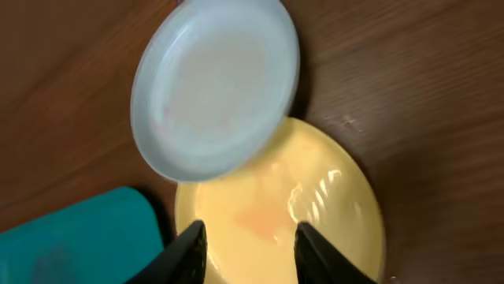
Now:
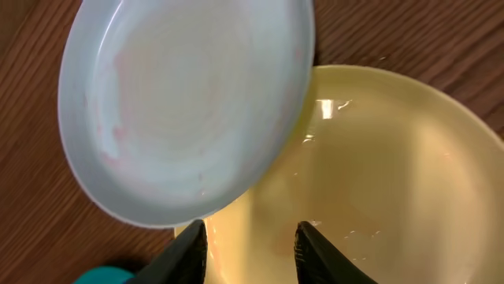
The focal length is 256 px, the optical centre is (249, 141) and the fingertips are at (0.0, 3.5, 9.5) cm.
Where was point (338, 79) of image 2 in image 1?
[305, 130]
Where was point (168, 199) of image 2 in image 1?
[181, 163]
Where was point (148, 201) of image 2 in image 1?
[169, 160]
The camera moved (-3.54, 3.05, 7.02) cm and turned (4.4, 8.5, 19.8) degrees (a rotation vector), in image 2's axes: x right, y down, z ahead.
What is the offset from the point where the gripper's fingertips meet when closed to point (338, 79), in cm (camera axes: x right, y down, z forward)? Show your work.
Match in image 1: (305, 130)
Lens distortion: small
With the camera's turn undone = (305, 130) rotated by (-4.4, -8.5, -19.8) degrees = (263, 138)
Parallax in x = 263 - 338 = -75 px
Pixels from centre = 263 - 249 = 14 px
Depth = (focal length * move right - pixels from centre * move ahead) / parallax = (256 * (-3.54) - 14 * 7.02) / (-75) = (-906.24 - 98.28) / (-75) = -1004.52 / (-75) = 13.4 cm
Right of the camera = (x - centre x) * depth / focal length = (338 - 249) * 13.4 / 256 = 4.7 cm
Down from the camera = (y - centre y) * depth / focal length = (79 - 141) * 13.4 / 256 = -3.2 cm
Offset = (right, down, depth) - fingertips = (4.7, -3.2, 13.4) - (0.0, 3.5, 9.5) = (4.7, -6.7, 3.9) cm
Between the fingers? no
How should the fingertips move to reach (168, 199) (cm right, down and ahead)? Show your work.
Match in image 1: (181, 163)
Lens distortion: small
With the camera's turn undone = (181, 163) rotated by (-4.4, -8.5, -19.8) degrees = (154, 214)
Parallax in y = 214 - 199 = 15 px
Pixels from centre = 214 - 141 = 73 px
Depth = (focal length * move down - pixels from centre * move ahead) / parallax = (256 * 3.05 - 73 * 7.02) / 15 = (780.8 - 512.46) / 15 = 268.34 / 15 = 17.9 cm
Right of the camera = (x - centre x) * depth / focal length = (168 - 249) * 17.9 / 256 = -5.7 cm
Down from the camera = (y - centre y) * depth / focal length = (199 - 141) * 17.9 / 256 = 4.1 cm
Offset = (right, down, depth) - fingertips = (-5.7, 4.1, 17.9) - (0.0, 3.5, 9.5) = (-5.7, 0.6, 8.4) cm
Between the fingers? no
